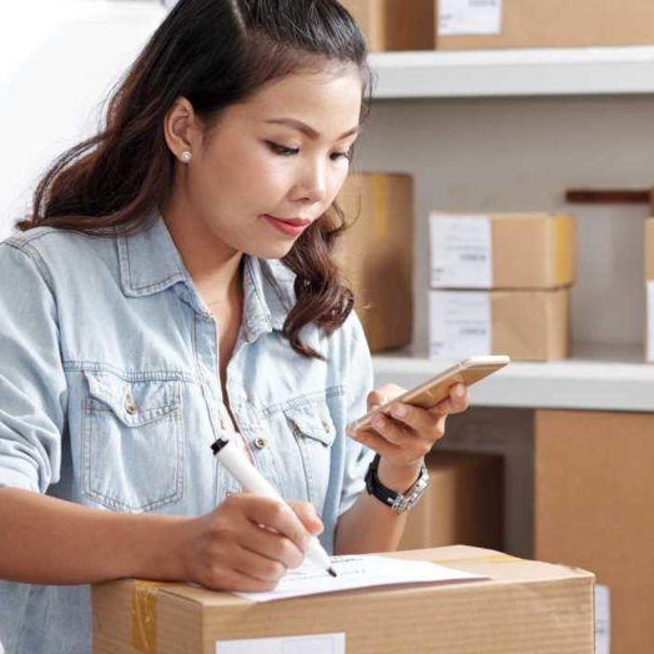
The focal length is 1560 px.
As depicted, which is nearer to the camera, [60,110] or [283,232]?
[283,232]

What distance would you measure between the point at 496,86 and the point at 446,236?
23cm

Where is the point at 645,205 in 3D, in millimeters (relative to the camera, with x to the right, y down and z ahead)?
(531, -203, 2583)

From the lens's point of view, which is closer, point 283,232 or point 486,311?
point 283,232

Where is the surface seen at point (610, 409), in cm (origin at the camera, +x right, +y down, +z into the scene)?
(40, 12, 221)

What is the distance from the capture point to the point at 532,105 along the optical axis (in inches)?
105

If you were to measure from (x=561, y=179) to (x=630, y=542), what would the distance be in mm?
726

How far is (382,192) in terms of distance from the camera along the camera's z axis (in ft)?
7.83

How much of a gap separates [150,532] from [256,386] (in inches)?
12.7

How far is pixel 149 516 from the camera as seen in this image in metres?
1.01

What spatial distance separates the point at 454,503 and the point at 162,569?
1475mm

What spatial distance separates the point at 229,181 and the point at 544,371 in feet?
3.64

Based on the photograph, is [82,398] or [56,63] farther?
[56,63]

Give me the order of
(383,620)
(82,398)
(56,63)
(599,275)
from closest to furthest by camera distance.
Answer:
(383,620) < (82,398) < (56,63) < (599,275)

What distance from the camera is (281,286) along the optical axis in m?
1.36

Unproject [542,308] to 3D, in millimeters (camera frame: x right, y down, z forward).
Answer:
(312, -26, 2252)

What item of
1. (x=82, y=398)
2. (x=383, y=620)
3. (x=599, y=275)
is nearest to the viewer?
(x=383, y=620)

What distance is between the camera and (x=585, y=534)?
2214mm

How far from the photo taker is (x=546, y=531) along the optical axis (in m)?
2.24

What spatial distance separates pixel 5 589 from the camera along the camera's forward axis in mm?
1215

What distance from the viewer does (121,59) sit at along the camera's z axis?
6.99 feet

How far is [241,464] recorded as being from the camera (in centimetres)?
97

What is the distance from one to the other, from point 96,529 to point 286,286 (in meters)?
0.41
